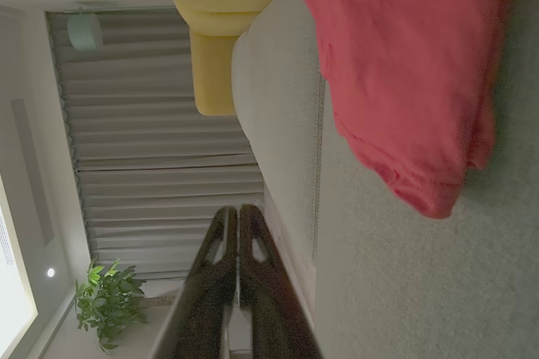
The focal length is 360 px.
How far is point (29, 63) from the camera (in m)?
3.455
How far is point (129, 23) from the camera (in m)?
3.437
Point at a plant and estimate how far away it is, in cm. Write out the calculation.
Pixel: (108, 294)
Edges: (105, 272), (114, 347)
Apparent size = √((114 − 105)² + (347 − 272)²) = 76 px
Physical size ≈ 71.0 cm
Distance = focal length × physical size ÷ apparent size = 360 × 71.0 ÷ 76 = 336.3 cm
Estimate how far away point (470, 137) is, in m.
0.139
